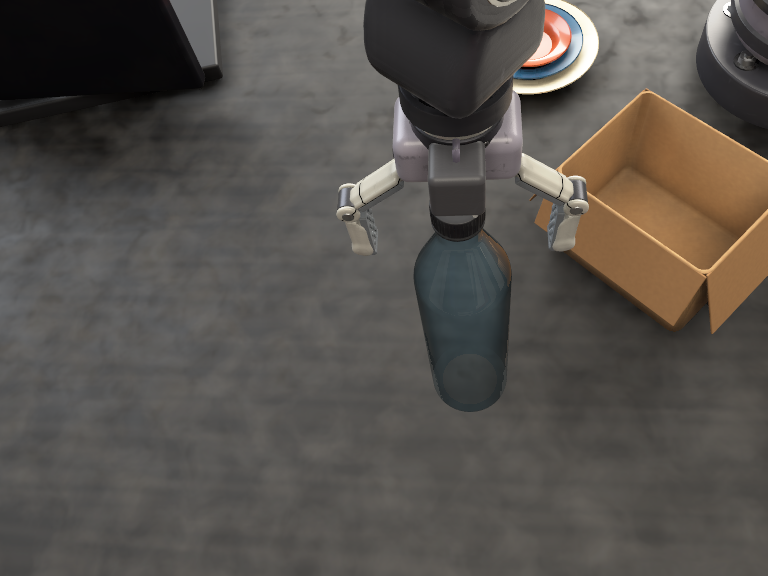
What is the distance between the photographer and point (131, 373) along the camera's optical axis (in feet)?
2.48

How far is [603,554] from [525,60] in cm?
48.4

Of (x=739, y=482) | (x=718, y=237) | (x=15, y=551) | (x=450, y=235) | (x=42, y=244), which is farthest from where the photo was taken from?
(x=42, y=244)

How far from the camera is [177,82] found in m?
0.89

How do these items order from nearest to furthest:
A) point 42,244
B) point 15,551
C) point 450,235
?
point 450,235, point 15,551, point 42,244

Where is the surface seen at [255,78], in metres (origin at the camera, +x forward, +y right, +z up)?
(0.930, -0.163, 0.265)

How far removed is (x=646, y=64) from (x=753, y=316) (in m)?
0.33

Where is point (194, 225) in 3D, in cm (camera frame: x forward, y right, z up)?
(83.5, -21.5, 7.1)

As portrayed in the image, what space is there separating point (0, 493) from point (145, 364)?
0.591ft

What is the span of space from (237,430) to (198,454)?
4.3cm

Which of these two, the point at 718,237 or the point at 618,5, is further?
the point at 618,5

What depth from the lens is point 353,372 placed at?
725mm

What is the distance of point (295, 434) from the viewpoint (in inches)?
27.69

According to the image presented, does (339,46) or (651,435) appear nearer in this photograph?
(651,435)

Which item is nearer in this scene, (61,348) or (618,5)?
(61,348)

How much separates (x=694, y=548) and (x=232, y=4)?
85.5cm

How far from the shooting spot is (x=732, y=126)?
2.636 feet

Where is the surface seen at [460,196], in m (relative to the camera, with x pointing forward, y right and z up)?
(0.298, 0.031, 0.037)

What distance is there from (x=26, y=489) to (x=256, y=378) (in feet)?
0.80

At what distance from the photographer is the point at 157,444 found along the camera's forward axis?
28.21 inches

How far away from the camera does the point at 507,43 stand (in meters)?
0.25

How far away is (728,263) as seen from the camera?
1.997ft

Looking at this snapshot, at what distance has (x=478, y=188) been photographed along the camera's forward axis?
0.962 ft
